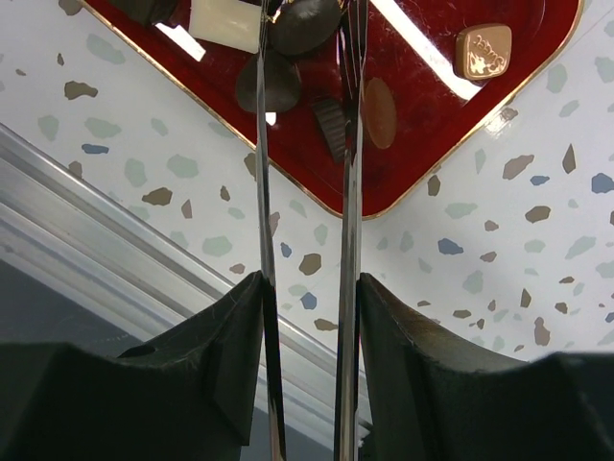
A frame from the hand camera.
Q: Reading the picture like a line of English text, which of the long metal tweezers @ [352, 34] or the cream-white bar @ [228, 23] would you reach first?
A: the cream-white bar
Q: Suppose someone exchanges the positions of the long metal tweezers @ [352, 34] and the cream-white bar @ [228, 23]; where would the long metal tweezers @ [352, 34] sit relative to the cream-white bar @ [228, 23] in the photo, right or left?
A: left
